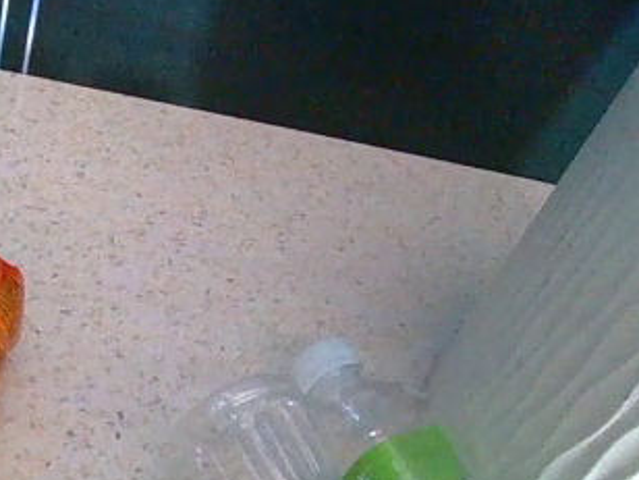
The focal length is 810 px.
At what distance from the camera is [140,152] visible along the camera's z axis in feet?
1.71

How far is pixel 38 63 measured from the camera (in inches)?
20.96

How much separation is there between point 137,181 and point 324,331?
150 mm

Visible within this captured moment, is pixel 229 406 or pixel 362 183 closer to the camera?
pixel 229 406

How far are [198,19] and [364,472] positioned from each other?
324mm

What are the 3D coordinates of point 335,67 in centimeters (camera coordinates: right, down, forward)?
(1.0, -12.2, 58.4)

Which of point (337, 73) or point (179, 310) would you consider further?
point (337, 73)

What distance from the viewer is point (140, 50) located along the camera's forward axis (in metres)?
0.54

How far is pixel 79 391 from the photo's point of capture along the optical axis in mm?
375

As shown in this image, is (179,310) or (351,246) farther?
(351,246)

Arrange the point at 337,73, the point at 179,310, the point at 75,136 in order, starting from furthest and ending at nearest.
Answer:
the point at 337,73
the point at 75,136
the point at 179,310

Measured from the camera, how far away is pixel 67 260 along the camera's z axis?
431 mm

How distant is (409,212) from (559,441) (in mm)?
273

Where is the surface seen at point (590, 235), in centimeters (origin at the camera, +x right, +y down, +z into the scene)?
(10.6, -0.1, 33.5)

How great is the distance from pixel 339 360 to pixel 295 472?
8.8cm

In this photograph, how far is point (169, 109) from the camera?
22.45 inches

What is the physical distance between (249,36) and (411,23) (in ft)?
0.37

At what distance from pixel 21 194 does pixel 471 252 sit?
0.31 meters

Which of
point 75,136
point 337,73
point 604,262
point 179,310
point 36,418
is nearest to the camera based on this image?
point 604,262

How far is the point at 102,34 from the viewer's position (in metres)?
0.53

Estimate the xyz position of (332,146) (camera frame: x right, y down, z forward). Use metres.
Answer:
(0.009, -0.070, 0.616)

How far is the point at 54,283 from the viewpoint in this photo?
1.365 feet

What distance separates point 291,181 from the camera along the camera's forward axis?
1.847ft
